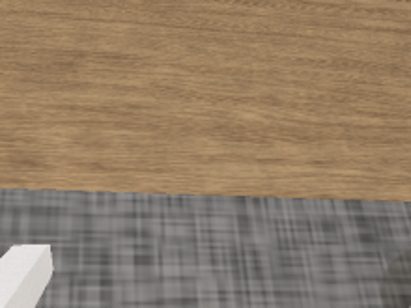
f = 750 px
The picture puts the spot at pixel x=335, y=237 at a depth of 56 centimetres.
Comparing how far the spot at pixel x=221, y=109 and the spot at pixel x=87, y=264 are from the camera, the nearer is the spot at pixel x=87, y=264.
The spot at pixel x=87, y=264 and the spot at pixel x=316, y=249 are 17 centimetres apart.
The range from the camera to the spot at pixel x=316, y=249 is 55 centimetres.
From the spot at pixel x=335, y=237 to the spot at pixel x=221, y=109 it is 111 centimetres.
